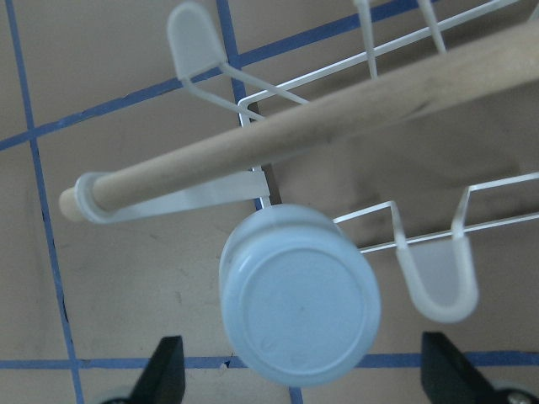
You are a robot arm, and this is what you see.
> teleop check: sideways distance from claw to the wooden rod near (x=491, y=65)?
right 4.2 centimeters
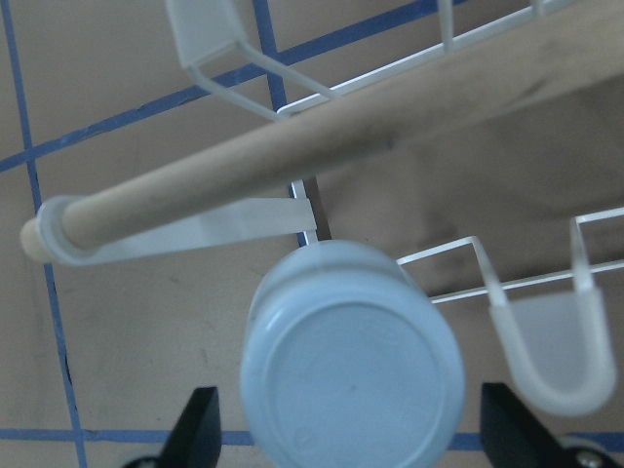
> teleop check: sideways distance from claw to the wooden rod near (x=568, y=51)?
right 2.9 centimeters
